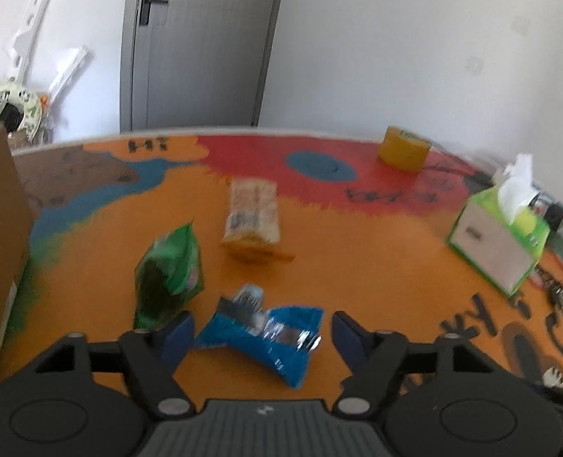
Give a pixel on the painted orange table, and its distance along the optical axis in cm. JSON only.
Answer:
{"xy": [369, 257], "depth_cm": 25.0}

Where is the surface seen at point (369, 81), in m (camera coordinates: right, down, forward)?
(0.330, -0.545, 1.007)

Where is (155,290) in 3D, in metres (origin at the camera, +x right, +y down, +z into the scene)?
(-0.064, 0.032, 0.145)

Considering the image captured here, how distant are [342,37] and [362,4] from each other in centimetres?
18.5

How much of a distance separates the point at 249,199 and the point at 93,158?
0.21 m

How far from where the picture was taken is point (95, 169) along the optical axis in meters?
0.28

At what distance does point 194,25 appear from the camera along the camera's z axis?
4.546ft

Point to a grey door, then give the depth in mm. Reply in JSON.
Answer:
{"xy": [200, 47], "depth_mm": 1488}

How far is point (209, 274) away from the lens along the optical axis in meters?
0.20

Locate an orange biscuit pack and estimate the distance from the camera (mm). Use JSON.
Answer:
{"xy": [253, 220], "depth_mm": 214}

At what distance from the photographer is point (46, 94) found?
1122 mm

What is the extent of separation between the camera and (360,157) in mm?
446

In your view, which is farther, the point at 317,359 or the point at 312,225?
the point at 312,225

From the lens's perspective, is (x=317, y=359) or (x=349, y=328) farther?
(x=317, y=359)

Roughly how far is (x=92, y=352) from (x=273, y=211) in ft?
0.57

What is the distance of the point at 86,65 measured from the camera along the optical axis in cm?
122.3

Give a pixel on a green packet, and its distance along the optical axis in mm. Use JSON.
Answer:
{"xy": [168, 274], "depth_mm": 141}

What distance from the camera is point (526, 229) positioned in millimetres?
231

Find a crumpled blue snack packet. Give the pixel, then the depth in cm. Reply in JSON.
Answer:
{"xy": [267, 339], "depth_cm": 13.5}

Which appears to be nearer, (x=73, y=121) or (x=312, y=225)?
(x=312, y=225)

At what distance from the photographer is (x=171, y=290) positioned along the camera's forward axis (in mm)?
139

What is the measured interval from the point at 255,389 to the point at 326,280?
0.10m
